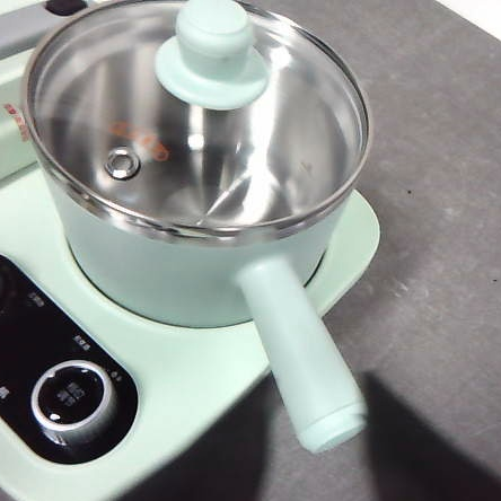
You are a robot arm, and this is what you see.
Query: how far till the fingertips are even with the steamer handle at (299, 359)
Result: Approximately 7.7 centimeters.
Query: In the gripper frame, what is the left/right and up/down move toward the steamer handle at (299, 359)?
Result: 0.7 centimeters left / 3.8 centimeters down.
